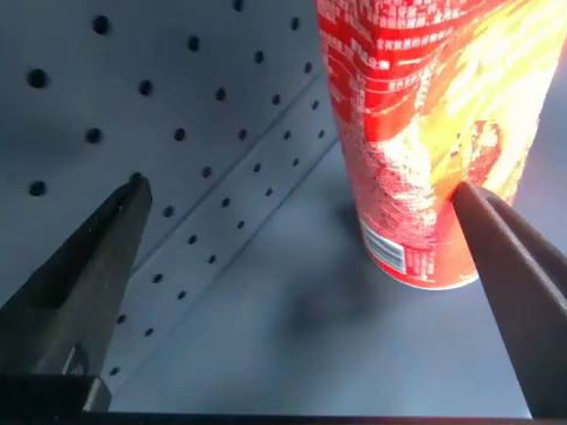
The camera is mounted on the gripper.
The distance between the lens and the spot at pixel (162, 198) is one hundred sixty-eight millimetres.
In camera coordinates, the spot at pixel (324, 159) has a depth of two hundred fifty-four millimetres.
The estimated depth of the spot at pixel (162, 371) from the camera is two hundred eight millimetres.
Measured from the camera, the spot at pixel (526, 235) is ninety-nine millimetres away.
